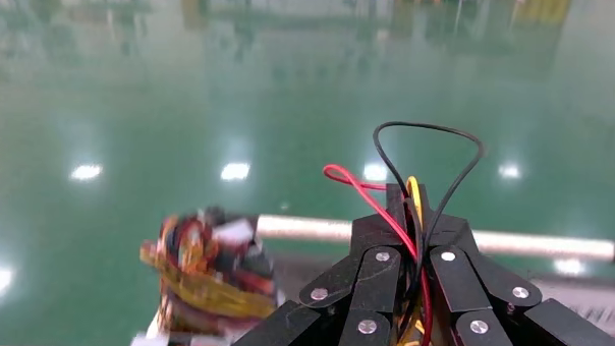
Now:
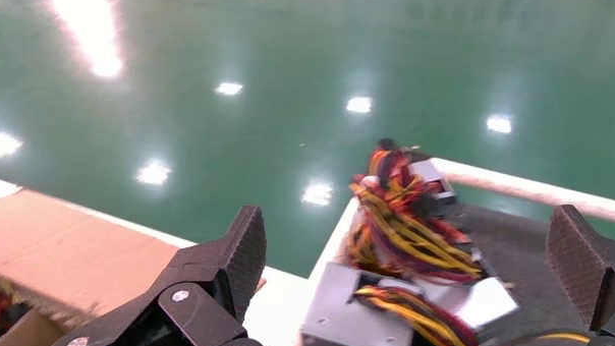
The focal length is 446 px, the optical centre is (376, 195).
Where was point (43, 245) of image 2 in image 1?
out of view
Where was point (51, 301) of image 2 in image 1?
out of view
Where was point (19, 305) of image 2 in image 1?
out of view
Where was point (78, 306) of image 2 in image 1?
out of view
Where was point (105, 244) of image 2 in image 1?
out of view
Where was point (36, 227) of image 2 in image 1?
out of view
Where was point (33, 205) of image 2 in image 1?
out of view
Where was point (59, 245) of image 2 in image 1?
out of view
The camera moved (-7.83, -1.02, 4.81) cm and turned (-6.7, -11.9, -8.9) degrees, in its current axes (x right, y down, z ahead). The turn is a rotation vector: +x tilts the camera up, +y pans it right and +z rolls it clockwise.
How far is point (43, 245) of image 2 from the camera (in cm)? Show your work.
Match in image 1: out of view, so can't triangulate
Estimated depth: about 48.8 cm
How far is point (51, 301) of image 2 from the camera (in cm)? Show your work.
Match in image 1: out of view, so can't triangulate
Estimated depth: about 43.6 cm
